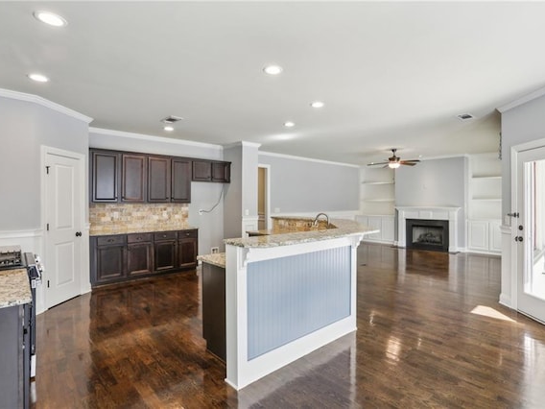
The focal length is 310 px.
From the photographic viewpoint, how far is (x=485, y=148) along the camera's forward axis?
712 cm

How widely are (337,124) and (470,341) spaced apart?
341 cm

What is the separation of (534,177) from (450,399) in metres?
2.88

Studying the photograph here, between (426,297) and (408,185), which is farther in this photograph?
(408,185)

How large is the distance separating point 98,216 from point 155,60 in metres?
3.60

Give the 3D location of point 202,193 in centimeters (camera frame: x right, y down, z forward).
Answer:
(-146, -23, 663)

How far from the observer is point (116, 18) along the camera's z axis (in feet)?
6.99

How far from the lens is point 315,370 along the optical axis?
8.33 feet

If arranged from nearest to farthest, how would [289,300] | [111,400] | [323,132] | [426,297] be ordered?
[111,400] < [289,300] < [426,297] < [323,132]

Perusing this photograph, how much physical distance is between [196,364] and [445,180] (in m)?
8.19

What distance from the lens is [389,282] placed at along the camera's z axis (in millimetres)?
5173

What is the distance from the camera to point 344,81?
10.4ft

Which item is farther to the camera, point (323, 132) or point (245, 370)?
point (323, 132)

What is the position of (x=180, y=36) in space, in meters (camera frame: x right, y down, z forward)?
(-0.68, -1.25, 2.34)

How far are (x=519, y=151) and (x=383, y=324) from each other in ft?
8.82

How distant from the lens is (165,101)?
385 cm

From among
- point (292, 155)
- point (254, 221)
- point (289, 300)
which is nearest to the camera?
point (289, 300)

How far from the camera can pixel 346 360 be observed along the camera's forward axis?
2.68 meters

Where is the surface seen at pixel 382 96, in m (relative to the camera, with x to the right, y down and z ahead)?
(1.29, -1.27, 3.63)

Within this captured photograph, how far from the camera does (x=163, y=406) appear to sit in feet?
6.93

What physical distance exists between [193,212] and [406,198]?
6.29 meters

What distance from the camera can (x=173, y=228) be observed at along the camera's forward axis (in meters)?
5.90

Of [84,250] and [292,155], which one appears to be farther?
[292,155]
